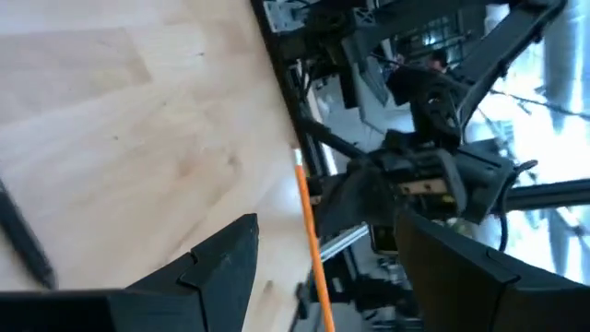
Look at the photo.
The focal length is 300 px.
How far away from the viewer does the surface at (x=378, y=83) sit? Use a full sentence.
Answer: In camera coordinates, the surface at (x=378, y=83) has a depth of 115.3 centimetres.
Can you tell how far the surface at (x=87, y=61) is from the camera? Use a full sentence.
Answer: The depth at the surface at (x=87, y=61) is 22.4 centimetres.
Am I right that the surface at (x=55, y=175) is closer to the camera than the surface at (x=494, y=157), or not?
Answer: Yes
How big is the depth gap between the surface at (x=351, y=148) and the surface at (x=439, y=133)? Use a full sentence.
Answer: With the surface at (x=439, y=133) set to zero depth, the surface at (x=351, y=148) sits at 22.3 centimetres.
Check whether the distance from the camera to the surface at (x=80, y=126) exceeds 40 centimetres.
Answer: No
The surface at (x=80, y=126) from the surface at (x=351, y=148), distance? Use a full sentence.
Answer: The estimated distance from the surface at (x=351, y=148) to the surface at (x=80, y=126) is 43.5 centimetres.
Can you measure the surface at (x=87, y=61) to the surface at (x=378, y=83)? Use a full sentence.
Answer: distance from the surface at (x=87, y=61) to the surface at (x=378, y=83) is roughly 107.2 centimetres
